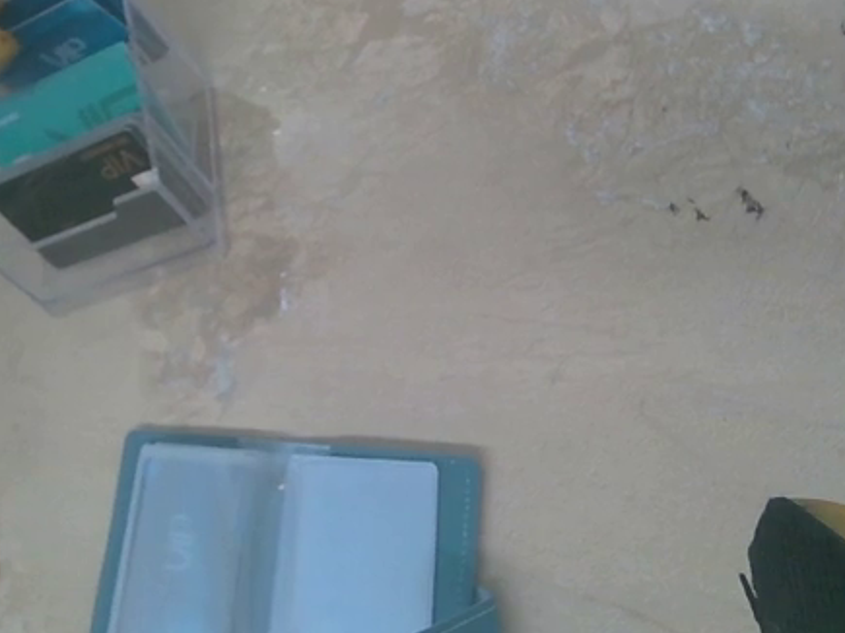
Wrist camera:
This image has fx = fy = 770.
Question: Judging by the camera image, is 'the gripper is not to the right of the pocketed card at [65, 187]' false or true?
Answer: false

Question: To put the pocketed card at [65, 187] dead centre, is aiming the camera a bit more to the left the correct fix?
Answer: yes

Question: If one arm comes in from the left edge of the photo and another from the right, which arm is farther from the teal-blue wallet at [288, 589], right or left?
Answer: right

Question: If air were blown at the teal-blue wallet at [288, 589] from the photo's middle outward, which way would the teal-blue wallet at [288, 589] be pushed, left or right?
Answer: left

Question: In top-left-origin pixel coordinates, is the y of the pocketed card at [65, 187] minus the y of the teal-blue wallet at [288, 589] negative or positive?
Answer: negative

